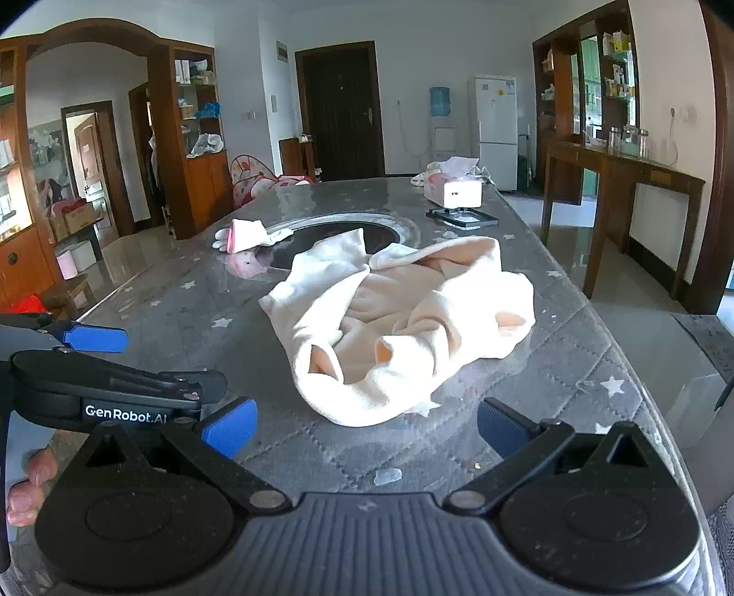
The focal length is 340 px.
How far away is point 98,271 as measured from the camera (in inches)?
109.87

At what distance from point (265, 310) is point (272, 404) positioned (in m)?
0.12

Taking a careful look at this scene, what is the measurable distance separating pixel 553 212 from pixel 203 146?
377.9 centimetres

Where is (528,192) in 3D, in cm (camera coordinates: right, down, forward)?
(198.5, -153.1, 364.9)

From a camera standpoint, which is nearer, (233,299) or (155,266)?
(233,299)

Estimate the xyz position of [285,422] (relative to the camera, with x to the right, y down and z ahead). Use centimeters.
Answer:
(-5.7, 7.3, 22.4)

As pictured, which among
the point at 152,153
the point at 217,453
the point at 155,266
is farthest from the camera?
the point at 152,153

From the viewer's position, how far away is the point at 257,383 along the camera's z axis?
0.26 metres

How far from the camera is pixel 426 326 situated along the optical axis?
22.5 centimetres

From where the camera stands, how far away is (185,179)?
2858 millimetres

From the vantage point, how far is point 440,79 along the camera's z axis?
11.385ft

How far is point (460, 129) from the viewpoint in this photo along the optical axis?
12.232 feet

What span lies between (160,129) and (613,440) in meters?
3.80

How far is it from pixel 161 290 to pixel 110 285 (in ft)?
9.14

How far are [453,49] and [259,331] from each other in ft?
15.18

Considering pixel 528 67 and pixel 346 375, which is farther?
pixel 528 67

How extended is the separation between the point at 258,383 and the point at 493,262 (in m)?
0.22

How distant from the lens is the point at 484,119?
329.4cm

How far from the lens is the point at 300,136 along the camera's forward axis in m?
3.72

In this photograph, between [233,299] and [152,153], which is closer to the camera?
[233,299]

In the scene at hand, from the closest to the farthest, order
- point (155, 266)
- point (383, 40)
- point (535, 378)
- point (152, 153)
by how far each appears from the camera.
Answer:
1. point (535, 378)
2. point (155, 266)
3. point (152, 153)
4. point (383, 40)

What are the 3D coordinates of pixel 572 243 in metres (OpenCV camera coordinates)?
(1.612, -0.579, 2.276)

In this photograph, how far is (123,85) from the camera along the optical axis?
2.92 m
